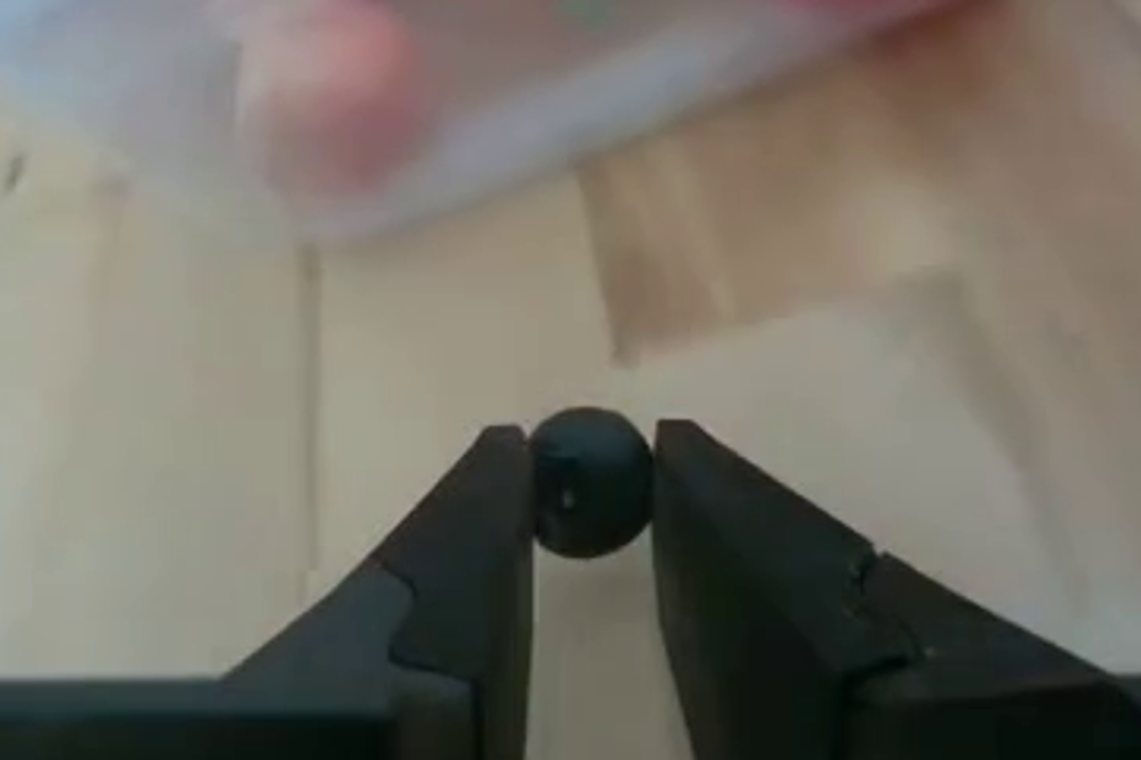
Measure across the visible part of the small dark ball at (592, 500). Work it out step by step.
Actual size ≈ 1.5 cm
Endpoints: (592, 408), (592, 556)
Size in pixels = 556 - 408 = 148 px
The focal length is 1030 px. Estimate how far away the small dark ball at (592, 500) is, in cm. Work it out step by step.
Depth = focal length * actual size / size in pixels = 1030 * 1.5 / 148 = 10.4 cm
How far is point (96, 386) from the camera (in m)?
0.172
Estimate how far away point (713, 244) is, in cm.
14.1
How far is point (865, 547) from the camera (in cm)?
7.5
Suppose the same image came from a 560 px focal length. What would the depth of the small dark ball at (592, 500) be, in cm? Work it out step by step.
Depth = focal length * actual size / size in pixels = 560 * 1.5 / 148 = 5.7 cm
